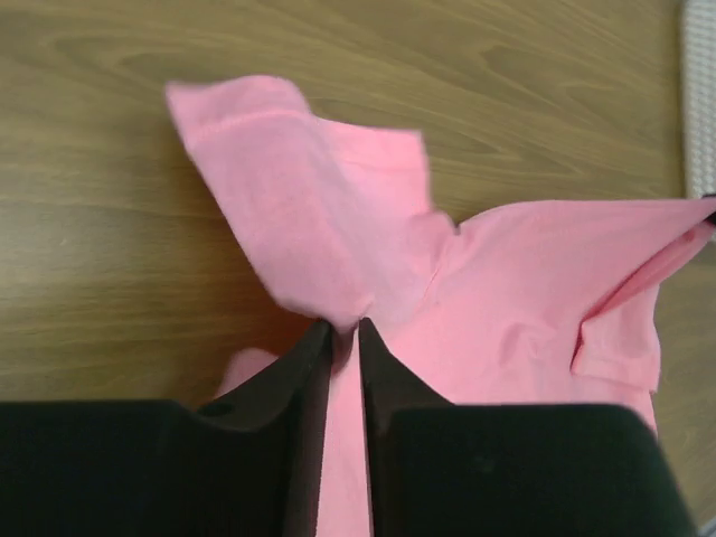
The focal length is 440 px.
Gripper pointing at the shirt seen at 292,201 with under 0.99 cm of offset from its axis? Answer yes or no.
Answer: No
Along the direction of approach, how far does the shirt seen at 292,201 lie ahead of the tips (centimeters)?
Answer: The approach-axis offset between the TCP and the shirt seen at 292,201 is 5.2 cm.
